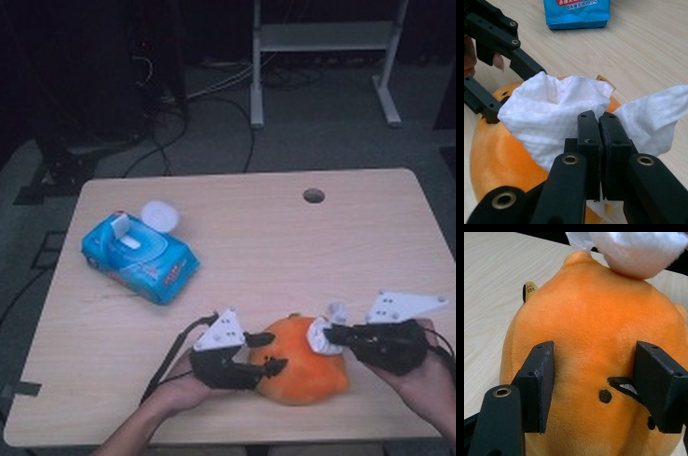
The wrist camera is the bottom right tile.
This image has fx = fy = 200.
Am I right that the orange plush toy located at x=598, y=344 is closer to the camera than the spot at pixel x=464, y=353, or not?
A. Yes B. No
A
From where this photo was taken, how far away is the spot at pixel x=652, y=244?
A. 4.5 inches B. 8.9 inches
A
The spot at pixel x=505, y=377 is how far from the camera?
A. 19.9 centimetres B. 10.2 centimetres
B
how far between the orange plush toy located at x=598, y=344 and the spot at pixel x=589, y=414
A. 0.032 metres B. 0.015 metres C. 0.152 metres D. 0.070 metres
A
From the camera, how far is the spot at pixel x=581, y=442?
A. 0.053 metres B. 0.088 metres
B
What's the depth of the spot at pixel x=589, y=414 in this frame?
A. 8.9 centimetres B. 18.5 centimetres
A
